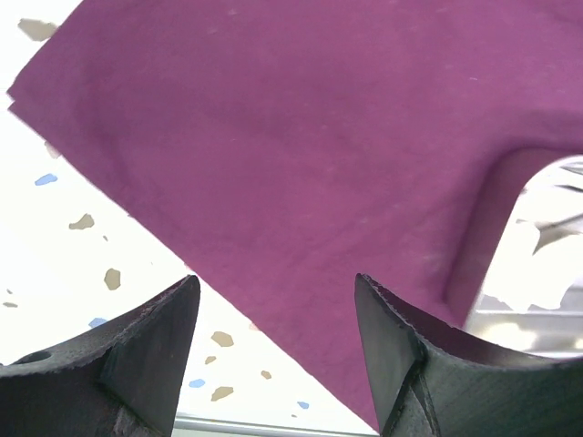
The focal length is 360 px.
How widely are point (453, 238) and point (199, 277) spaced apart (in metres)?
0.192

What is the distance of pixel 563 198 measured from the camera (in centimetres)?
26.0

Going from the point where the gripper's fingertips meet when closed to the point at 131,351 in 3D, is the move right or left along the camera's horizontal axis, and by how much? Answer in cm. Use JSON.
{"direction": "left", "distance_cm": 3.2}

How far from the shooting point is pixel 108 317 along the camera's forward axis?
0.885ft

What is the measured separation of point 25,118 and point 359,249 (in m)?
0.226

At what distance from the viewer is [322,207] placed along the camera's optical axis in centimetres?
24.5

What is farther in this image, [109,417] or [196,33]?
[196,33]

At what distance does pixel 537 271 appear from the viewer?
11.21 inches

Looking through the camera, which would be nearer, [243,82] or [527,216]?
[243,82]

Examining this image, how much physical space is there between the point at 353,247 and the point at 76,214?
0.191m

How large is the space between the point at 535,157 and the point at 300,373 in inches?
9.81

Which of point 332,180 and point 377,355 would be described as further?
point 332,180

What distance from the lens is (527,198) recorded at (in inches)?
10.12

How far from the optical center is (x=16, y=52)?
0.187m

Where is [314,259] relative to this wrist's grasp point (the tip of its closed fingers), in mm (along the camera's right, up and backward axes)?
(21, -4, -115)

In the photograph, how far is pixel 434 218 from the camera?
0.258 meters

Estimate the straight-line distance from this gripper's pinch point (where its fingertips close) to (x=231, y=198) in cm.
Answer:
10.2

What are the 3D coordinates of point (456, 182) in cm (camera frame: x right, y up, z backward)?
(11.1, 2.7, -24.7)

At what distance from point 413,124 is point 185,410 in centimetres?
31.2

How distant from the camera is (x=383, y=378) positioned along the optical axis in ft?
0.348

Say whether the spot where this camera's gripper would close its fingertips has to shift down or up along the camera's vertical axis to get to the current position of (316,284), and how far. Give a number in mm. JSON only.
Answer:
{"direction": "down", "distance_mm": 24}

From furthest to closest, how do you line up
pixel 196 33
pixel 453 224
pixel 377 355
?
1. pixel 453 224
2. pixel 196 33
3. pixel 377 355

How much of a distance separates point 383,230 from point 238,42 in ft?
0.511

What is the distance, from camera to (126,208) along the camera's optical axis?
23.1 centimetres

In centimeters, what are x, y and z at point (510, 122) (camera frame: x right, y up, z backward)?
(14.0, 6.5, -23.1)

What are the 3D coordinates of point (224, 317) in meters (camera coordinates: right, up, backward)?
(-0.058, -0.076, -0.281)

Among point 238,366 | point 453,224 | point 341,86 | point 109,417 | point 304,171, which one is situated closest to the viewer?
point 109,417
